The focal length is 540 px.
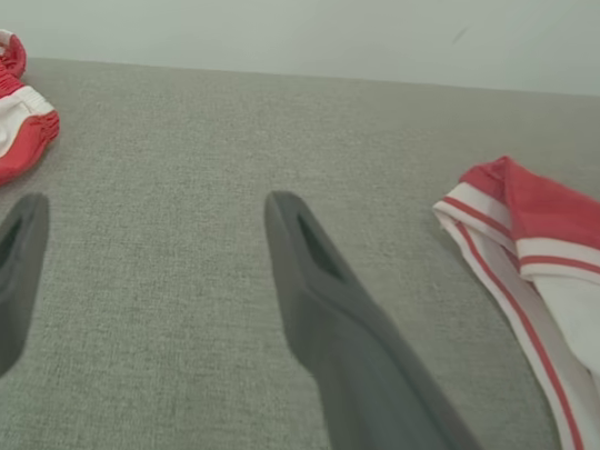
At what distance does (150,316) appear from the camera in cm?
22.2

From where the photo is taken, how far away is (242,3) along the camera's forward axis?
0.578 m

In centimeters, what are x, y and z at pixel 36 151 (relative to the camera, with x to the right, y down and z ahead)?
(-14.1, -4.0, 26.9)

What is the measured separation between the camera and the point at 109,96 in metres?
0.371

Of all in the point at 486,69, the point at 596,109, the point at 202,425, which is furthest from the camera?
the point at 486,69

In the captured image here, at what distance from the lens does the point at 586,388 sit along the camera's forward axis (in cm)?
24.2

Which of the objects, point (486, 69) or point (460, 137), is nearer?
point (460, 137)

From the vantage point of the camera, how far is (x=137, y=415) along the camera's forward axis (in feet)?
0.629

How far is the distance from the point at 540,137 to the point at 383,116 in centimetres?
10.4

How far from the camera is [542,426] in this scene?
0.229m

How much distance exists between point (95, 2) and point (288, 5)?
0.211m

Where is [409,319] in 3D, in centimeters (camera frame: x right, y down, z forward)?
(4.4, 4.0, 25.0)

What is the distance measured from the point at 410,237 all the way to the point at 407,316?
0.052 meters

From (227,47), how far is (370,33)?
15.6 centimetres

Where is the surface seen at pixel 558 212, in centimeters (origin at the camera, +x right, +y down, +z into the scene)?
(10.7, -0.6, 26.5)

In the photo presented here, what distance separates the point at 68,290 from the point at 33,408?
54 mm

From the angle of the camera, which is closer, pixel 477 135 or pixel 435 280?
pixel 435 280

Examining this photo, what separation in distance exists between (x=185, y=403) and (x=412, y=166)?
8.24 inches

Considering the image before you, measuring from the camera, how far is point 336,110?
0.403 meters

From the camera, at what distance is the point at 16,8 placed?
0.533 metres

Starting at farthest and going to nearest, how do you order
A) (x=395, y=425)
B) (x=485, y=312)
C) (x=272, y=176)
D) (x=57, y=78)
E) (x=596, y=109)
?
1. (x=596, y=109)
2. (x=57, y=78)
3. (x=272, y=176)
4. (x=485, y=312)
5. (x=395, y=425)

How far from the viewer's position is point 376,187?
1.052ft

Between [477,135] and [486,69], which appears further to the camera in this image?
[486,69]
